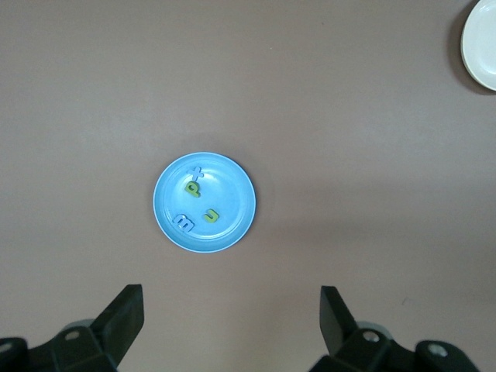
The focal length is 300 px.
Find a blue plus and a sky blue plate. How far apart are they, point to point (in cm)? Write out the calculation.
Blue plus: at (197, 173), depth ≈ 59.4 cm
Sky blue plate: at (204, 195), depth ≈ 60.3 cm
Difference across the image ≈ 4.5 cm
Depth difference = 60.3 − 59.4 = 0.9 cm
Straight-line distance = √(difference across the image² + depth difference²) = √(4.5² + 0.9²) = 4.6 cm
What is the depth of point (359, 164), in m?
0.612
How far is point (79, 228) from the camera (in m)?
0.606
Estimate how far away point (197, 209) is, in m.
0.605
